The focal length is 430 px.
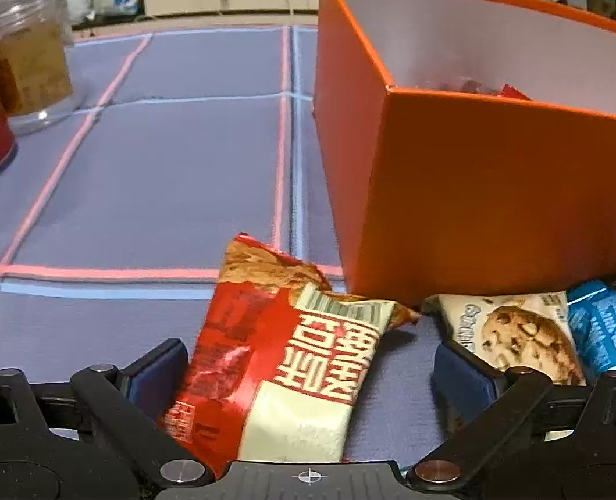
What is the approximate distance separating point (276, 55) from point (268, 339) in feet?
0.980

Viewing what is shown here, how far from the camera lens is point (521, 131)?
4.54 inches

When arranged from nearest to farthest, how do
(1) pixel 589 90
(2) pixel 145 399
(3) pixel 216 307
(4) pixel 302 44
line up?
(2) pixel 145 399 → (3) pixel 216 307 → (1) pixel 589 90 → (4) pixel 302 44

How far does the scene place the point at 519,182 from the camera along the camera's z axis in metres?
0.130

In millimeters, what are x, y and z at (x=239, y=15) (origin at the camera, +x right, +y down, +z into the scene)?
(-233, -782, 1290)

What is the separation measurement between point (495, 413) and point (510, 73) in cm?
27.1

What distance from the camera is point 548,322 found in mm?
153

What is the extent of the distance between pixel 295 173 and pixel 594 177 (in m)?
0.158

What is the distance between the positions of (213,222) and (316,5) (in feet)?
4.369

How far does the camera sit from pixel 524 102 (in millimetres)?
109

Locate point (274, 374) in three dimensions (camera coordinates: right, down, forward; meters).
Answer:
(-0.010, 0.037, 0.126)

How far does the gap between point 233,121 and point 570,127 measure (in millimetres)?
217

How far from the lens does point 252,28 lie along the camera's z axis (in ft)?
1.341

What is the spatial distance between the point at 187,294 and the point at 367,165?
99 mm

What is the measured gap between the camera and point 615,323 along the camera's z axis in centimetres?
14.5

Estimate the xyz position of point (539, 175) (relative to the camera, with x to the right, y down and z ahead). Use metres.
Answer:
(0.077, -0.025, 0.128)

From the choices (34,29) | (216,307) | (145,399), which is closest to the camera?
(145,399)

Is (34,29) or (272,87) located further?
(272,87)

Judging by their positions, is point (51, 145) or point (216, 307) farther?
point (51, 145)

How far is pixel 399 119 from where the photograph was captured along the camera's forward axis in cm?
11.3

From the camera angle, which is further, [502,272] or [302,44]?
[302,44]

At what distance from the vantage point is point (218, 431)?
118 millimetres

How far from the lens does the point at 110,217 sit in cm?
21.5
